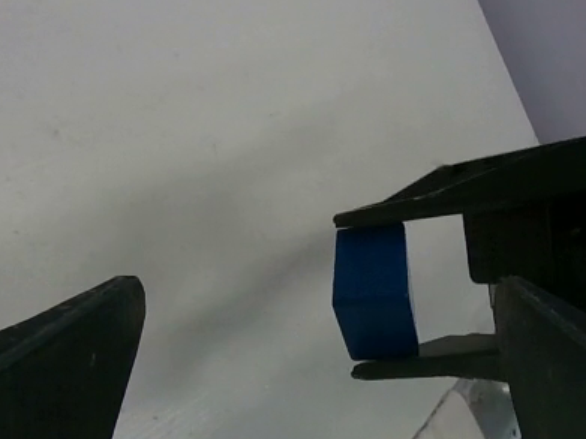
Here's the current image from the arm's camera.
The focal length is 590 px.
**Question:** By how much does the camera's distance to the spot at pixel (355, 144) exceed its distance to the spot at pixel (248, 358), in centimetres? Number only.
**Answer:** 11.8

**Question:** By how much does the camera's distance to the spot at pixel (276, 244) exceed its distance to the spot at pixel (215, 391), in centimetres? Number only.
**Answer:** 5.7

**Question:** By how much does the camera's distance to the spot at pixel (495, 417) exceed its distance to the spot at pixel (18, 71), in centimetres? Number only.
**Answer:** 18.8

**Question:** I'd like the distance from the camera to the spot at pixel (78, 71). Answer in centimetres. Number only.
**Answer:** 35.1

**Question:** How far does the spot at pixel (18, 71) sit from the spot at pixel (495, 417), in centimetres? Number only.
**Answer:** 46.2

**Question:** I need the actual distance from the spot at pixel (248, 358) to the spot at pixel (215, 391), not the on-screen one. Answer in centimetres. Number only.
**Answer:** 3.1

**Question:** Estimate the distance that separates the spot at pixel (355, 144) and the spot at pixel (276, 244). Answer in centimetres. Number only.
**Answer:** 13.2

